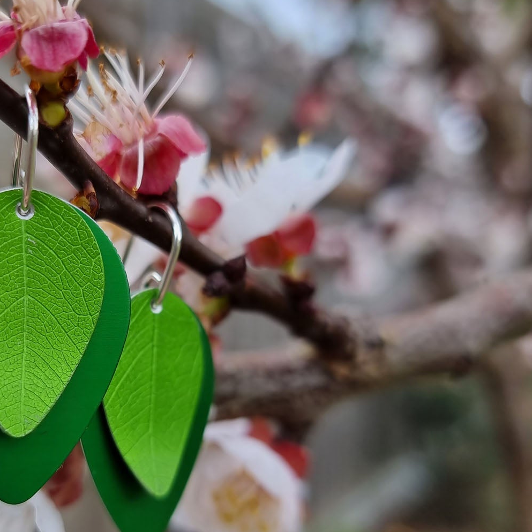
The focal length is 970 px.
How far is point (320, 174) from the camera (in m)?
0.135
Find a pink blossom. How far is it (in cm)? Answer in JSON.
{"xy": [34, 5], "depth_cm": 10.5}
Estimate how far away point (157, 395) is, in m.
0.120
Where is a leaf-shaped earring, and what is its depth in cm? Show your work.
Position in the image: (16, 329)
Edge pixels: (9, 502), (29, 94)
Size in pixels = √((29 - 9)² + (502 - 94)²) = 408 px
Physical size ≈ 4.4 cm
Depth = focal length · physical size / size in pixels = 970 · 4.4 / 408 = 10.5 cm
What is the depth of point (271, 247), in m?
0.152
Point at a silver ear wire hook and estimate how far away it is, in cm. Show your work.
Position in the image: (25, 158)
Edge pixels: (22, 217), (31, 89)
Size in pixels = √((31 - 22)² + (217 - 89)²) = 128 px
Physical size ≈ 1.4 cm
Depth = focal length · physical size / size in pixels = 970 · 1.4 / 128 = 10.6 cm
